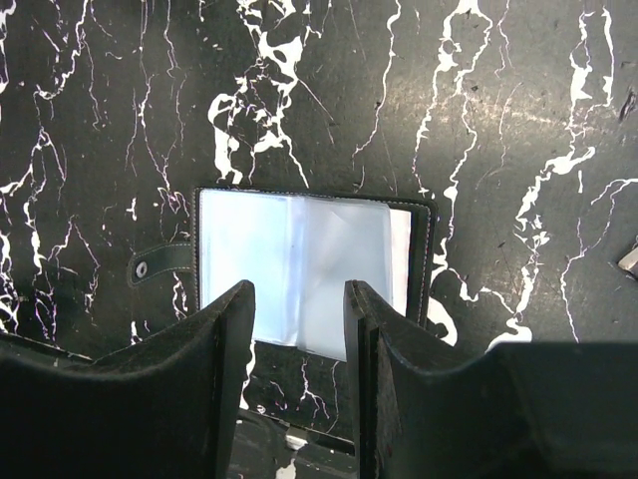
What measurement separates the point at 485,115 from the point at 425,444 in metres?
0.19

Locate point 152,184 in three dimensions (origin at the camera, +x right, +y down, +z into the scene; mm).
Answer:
(-116, -41, 269)

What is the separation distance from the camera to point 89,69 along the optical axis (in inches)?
10.47

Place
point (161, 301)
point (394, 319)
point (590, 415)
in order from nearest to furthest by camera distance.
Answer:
point (590, 415) → point (394, 319) → point (161, 301)

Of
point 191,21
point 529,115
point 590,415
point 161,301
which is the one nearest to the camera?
point 590,415

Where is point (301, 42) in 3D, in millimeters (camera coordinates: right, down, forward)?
(-10, -115, 224)

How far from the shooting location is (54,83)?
276 millimetres

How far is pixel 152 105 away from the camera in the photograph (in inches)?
10.15

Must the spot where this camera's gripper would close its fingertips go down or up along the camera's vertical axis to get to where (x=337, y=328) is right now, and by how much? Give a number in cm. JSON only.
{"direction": "down", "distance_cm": 3.3}

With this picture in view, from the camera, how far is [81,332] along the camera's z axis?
315 millimetres

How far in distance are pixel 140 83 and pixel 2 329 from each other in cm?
25.6

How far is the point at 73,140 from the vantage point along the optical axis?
0.28 metres

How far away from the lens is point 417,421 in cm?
6.0

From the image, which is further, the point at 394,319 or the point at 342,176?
the point at 342,176

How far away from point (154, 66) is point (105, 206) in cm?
10.5

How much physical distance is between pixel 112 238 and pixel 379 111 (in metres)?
0.21

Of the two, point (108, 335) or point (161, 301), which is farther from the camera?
point (108, 335)

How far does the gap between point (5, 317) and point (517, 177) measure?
1.350ft

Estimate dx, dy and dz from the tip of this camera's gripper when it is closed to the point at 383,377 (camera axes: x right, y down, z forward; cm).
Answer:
(2.2, 1.2, -6.5)

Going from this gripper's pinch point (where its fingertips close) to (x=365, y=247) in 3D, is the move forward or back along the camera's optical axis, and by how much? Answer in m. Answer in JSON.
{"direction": "forward", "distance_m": 0.058}

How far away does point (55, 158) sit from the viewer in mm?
288

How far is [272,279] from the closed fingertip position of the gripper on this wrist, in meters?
0.10

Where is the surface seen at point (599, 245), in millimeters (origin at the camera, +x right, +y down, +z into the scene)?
(146, 1, 203)

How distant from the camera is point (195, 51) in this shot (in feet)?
0.80

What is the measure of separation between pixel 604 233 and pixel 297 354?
192 millimetres

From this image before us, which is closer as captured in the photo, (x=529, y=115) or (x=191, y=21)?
(x=529, y=115)

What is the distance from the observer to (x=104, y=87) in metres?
0.27
